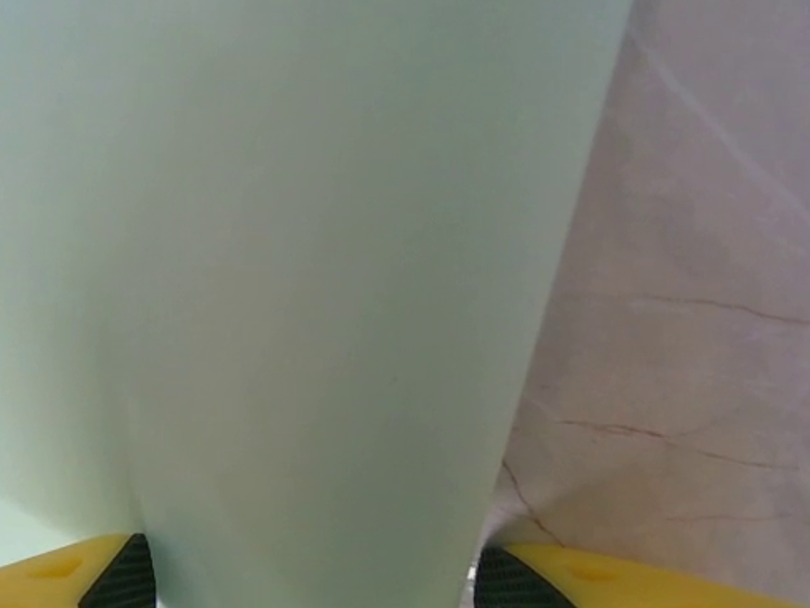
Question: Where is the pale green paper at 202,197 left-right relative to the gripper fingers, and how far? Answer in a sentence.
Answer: The lateral shift required before the jaws line up with the pale green paper at 202,197 is 1.3 centimeters left.

